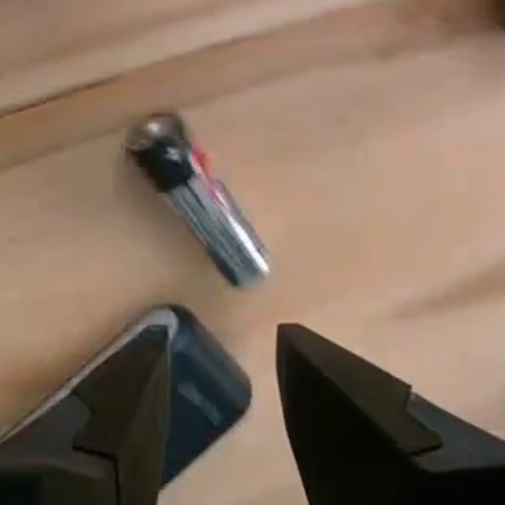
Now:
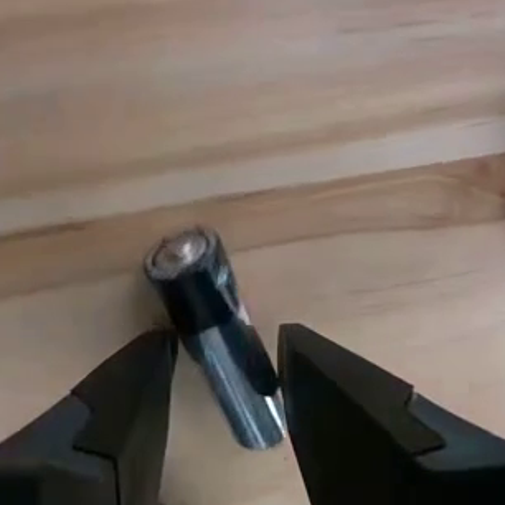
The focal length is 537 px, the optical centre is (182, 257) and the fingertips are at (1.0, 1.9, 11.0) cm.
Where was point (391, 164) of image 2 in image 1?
[348, 0]
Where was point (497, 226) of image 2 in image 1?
[443, 49]
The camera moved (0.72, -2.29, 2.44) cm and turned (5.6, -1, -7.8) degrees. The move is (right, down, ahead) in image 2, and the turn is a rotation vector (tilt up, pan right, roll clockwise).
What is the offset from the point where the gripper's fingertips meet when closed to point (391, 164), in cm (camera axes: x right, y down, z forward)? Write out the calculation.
In image 1: (348, 0)
Lens distortion: small
Corrected for the turn = (348, 0) rotated by (-5.6, 1, 7.8) degrees = (381, 85)
Shift in y = 85 - 164 = -79 px
Pixels from centre = 85 - 257 = -172 px
Depth = (focal length * move down - pixels from centre * move ahead) / shift = (537 * (-2.29) - (-172) * 2.44) / (-79) = (-1229.73 - (-419.68)) / (-79) = -810.05 / (-79) = 10.3 cm
Right of the camera = (x - centre x) * depth / focal length = (391 - 182) * 10.3 / 537 = 4.0 cm
Down from the camera = (y - centre y) * depth / focal length = (164 - 257) * 10.3 / 537 = -1.8 cm
Offset = (right, down, depth) - fingertips = (4.0, -1.8, 10.3) - (1.0, 1.9, 11.0) = (3.0, -3.7, -0.7) cm
Would closing now pinch that exact spot? no
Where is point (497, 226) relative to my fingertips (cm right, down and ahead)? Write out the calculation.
In image 1: (443, 49)
Lens distortion: small
Corrected for the turn = (443, 49) rotated by (-5.6, 1, 7.8) degrees = (469, 142)
Shift in y = 142 - 226 = -84 px
Pixels from centre = 142 - 257 = -115 px
Depth = (focal length * move down - pixels from centre * move ahead) / shift = (537 * (-2.29) - (-115) * 2.44) / (-84) = (-1229.73 - (-280.6)) / (-84) = -949.13 / (-84) = 11.3 cm
Right of the camera = (x - centre x) * depth / focal length = (497 - 182) * 11.3 / 537 = 6.6 cm
Down from the camera = (y - centre y) * depth / focal length = (226 - 257) * 11.3 / 537 = -0.7 cm
Offset = (right, down, depth) - fingertips = (6.6, -0.7, 11.3) - (1.0, 1.9, 11.0) = (5.6, -2.6, 0.3) cm
Would closing now pinch that exact spot? no
